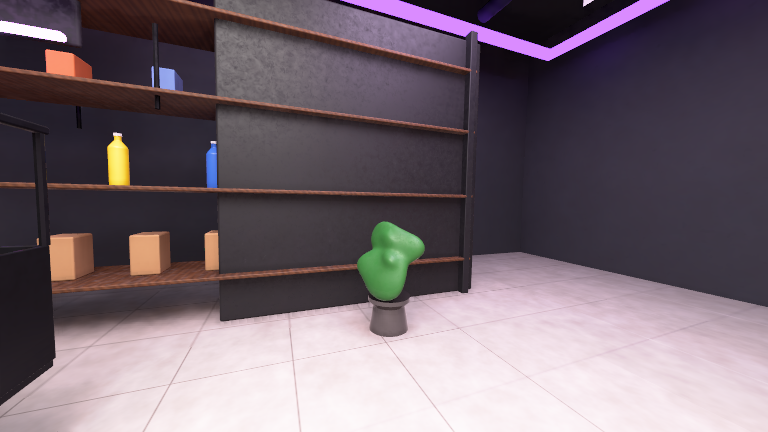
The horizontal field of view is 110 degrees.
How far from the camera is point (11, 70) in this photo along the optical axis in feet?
5.035

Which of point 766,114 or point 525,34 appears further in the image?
point 525,34

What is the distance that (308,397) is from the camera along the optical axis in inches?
51.75

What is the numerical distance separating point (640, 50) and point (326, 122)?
421.6cm

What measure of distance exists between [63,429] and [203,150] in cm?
281.7

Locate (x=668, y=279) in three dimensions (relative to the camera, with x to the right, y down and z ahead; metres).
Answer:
(3.431, 0.766, 3.257)

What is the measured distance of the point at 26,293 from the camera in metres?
0.898

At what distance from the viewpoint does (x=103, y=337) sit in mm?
1832

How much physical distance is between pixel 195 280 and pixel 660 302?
417.0cm

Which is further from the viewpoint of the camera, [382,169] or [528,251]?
[528,251]

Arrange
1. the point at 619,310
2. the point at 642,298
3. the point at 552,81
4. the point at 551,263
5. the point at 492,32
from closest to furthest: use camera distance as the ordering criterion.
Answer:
the point at 619,310 < the point at 642,298 < the point at 492,32 < the point at 551,263 < the point at 552,81

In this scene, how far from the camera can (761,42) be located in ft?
8.609

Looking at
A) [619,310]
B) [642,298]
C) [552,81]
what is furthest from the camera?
[552,81]

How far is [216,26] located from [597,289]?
14.326ft

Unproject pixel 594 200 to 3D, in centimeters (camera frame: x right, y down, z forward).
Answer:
(312.5, -23.0, 400.9)

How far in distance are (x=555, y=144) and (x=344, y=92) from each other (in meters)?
3.942

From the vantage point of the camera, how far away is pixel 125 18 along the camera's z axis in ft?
6.451

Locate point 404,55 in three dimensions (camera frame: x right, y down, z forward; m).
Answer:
(0.183, -1.434, 2.413)

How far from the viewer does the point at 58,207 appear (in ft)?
9.158

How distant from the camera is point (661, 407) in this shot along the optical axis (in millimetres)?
1291

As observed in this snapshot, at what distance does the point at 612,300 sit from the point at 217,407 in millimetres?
3387

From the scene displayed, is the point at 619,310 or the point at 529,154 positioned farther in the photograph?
the point at 529,154

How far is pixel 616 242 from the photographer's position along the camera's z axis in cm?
375.2
